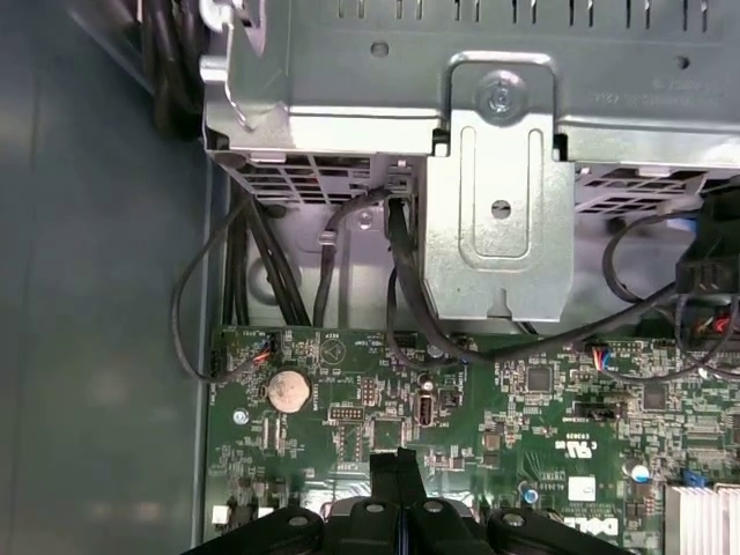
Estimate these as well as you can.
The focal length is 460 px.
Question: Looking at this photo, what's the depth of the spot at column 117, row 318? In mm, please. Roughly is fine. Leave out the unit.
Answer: 145

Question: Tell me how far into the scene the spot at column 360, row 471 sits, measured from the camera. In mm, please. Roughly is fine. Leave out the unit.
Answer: 223

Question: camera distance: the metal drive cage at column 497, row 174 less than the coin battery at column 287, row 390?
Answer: Yes

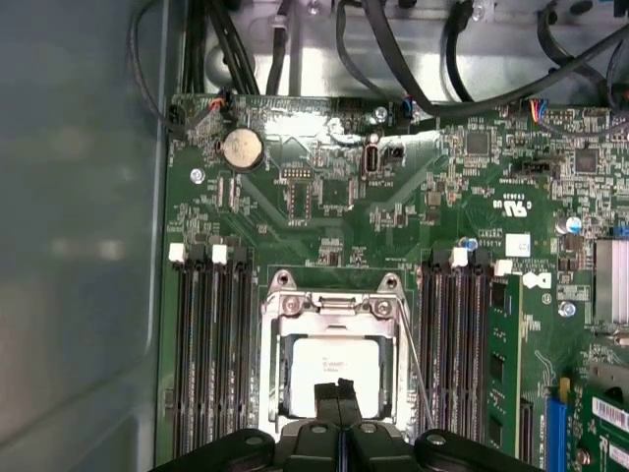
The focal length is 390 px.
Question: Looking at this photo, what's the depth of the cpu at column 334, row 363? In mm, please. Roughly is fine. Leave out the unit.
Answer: 192

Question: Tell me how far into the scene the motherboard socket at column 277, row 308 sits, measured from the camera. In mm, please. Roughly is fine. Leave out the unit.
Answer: 198

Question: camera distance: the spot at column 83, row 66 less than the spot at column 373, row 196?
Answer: Yes

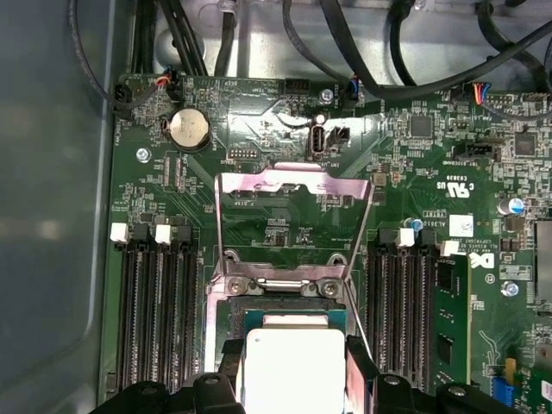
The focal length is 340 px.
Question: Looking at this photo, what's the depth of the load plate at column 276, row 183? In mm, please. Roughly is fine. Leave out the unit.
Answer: 130

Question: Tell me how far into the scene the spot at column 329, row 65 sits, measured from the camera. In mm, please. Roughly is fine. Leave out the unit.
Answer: 197

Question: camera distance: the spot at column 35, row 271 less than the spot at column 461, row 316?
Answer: Yes

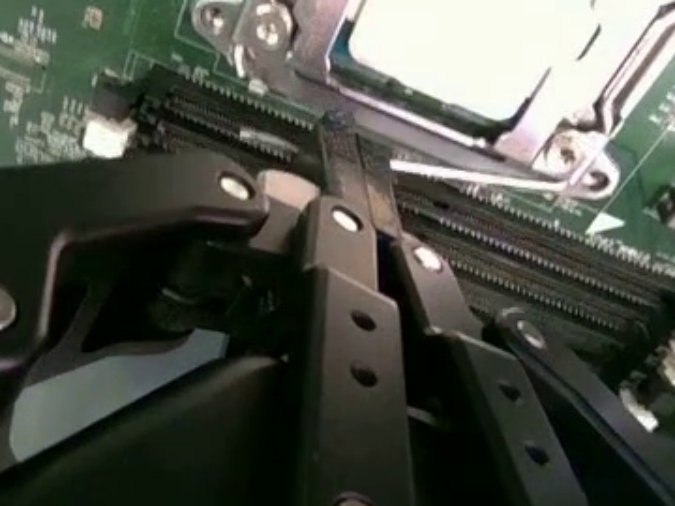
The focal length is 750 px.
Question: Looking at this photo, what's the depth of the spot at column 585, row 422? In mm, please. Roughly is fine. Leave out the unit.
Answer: 106

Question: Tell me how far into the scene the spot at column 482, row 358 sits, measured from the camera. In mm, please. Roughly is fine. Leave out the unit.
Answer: 99

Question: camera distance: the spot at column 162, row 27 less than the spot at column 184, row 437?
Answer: No

